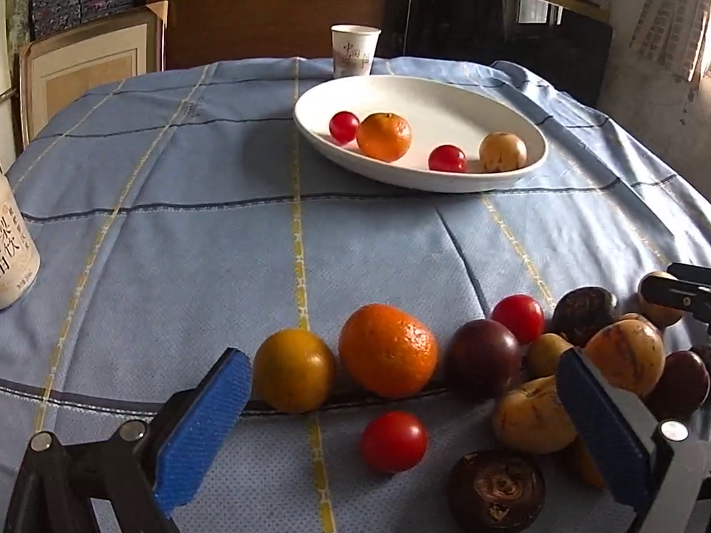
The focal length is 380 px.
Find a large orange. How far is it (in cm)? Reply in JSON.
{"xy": [389, 351], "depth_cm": 15.1}
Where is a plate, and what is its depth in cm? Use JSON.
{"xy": [440, 112], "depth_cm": 44.6}
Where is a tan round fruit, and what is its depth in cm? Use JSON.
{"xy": [294, 362], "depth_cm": 14.5}
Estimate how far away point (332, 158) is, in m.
0.295
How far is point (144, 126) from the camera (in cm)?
35.4
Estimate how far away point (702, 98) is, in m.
1.074
